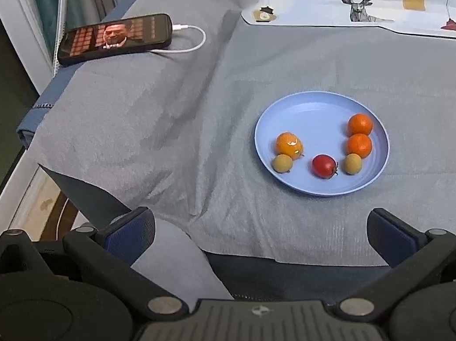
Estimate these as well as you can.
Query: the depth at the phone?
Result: 39.8 centimetres
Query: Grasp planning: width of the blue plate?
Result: 19.3 centimetres
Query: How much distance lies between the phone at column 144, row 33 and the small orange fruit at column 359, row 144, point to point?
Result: 32.9 centimetres
